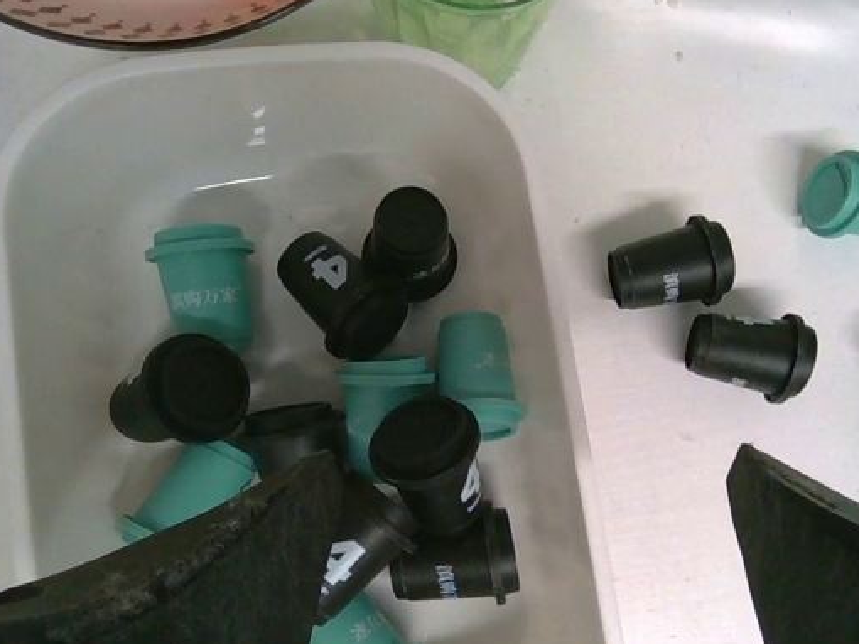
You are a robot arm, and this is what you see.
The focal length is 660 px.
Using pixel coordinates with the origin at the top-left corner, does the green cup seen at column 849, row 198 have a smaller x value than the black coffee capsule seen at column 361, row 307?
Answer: no
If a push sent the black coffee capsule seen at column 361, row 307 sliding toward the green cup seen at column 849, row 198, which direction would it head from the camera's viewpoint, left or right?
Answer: right
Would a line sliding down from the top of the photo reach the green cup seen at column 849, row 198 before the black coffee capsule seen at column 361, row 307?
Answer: yes
